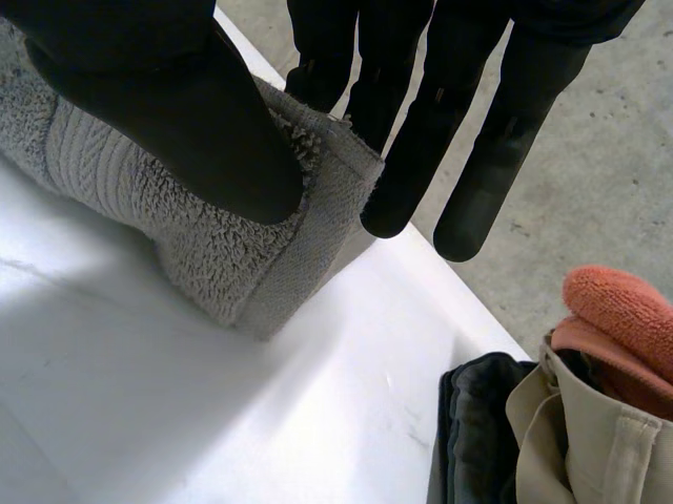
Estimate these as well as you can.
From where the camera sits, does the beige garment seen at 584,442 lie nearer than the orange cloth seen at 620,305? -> Yes
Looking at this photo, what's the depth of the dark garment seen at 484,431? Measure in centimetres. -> 26.2
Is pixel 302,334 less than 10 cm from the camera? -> No
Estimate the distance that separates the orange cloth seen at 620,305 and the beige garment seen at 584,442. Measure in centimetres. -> 7.6
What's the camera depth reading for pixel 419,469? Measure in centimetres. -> 23.3
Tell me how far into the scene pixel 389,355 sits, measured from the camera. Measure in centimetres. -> 29.5
